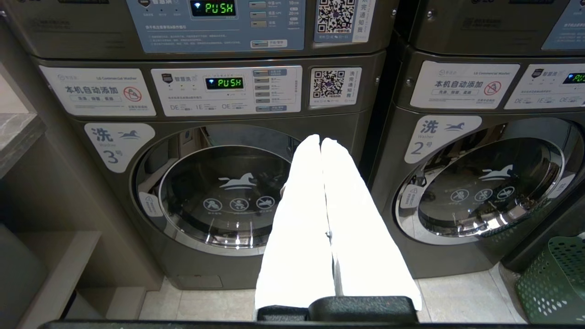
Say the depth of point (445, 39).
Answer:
55.6 centimetres
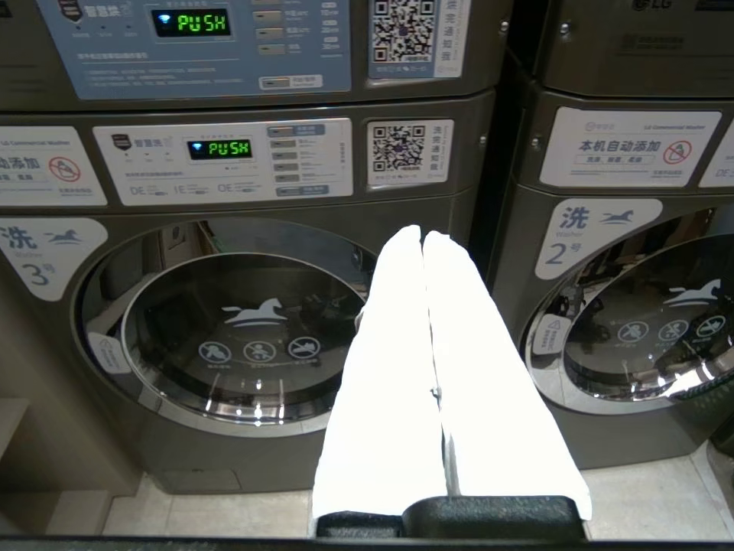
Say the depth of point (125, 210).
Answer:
62.0 centimetres
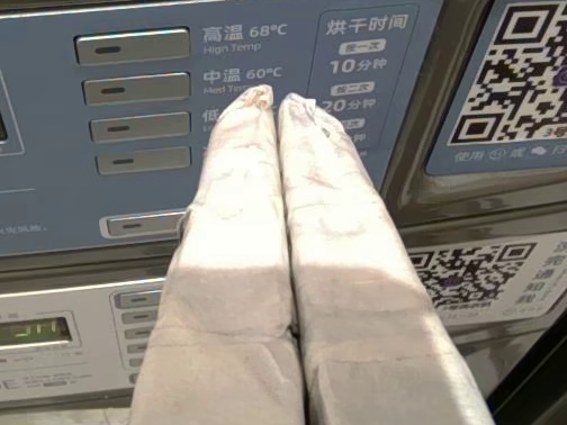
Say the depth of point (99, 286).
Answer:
27.6 centimetres
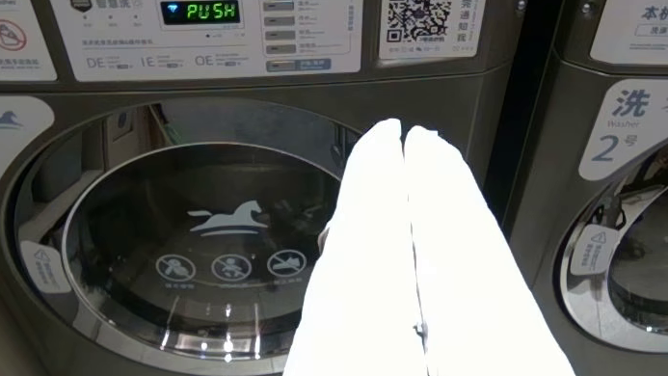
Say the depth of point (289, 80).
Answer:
64.1 centimetres
